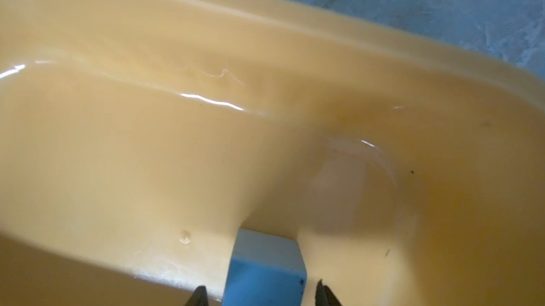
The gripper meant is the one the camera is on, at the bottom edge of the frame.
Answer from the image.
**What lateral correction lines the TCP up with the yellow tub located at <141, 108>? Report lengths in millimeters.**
58 mm left, roughly.

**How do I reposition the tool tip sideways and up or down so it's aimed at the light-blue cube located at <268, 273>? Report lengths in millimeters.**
4 mm right and 16 mm up, then it's aligned.

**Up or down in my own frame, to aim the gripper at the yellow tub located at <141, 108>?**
In the gripper's own frame, the vertical direction toward the yellow tub located at <141, 108> is up.

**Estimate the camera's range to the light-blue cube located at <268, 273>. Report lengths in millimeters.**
Approximately 87 mm.

